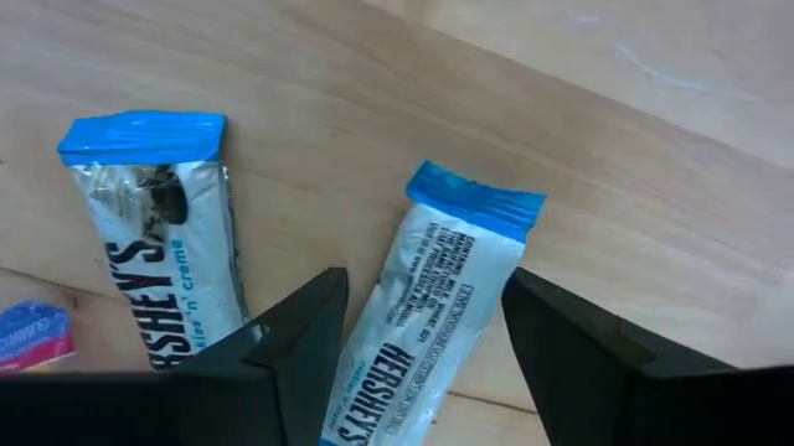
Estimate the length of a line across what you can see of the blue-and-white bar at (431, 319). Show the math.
Actual size ≈ 2.9 cm
Edge pixels: (370, 296), (477, 337)
Apparent size = √((477 − 370)² + (337 − 296)²) = 115 px
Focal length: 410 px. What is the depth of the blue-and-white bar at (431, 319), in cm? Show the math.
Depth = focal length × actual size ÷ apparent size = 410 × 2.9 ÷ 115 = 10.3 cm
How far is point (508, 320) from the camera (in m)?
0.108
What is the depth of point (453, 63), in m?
0.090
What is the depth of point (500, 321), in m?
0.118
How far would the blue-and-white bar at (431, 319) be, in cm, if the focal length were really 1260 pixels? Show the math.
Depth = focal length × actual size ÷ apparent size = 1260 × 2.9 ÷ 115 = 31.8 cm
